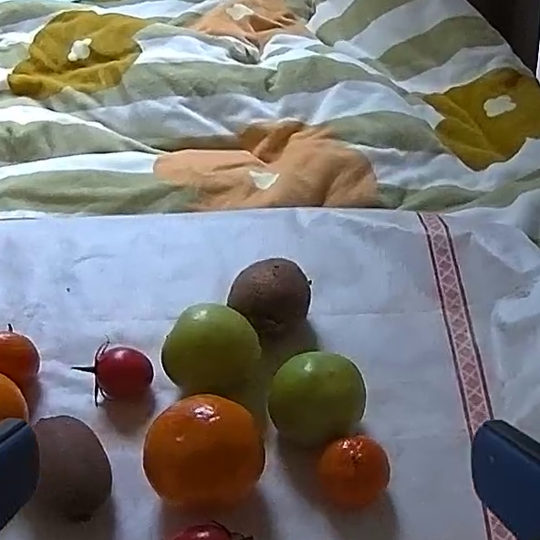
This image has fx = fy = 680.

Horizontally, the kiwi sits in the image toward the left.
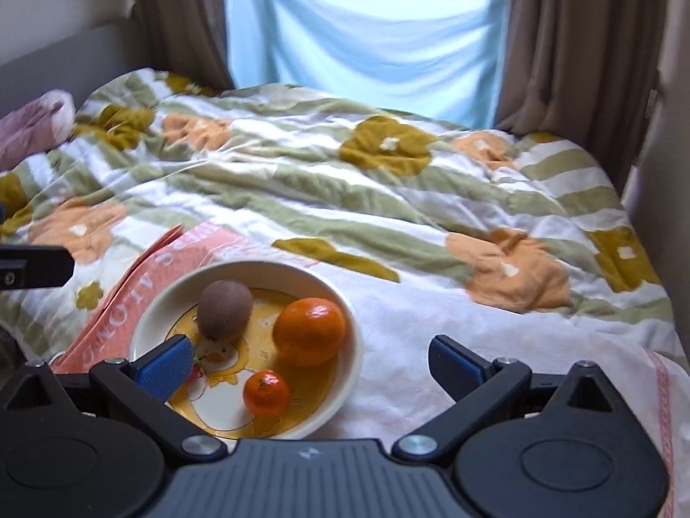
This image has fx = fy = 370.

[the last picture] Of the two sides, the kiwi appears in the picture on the left.
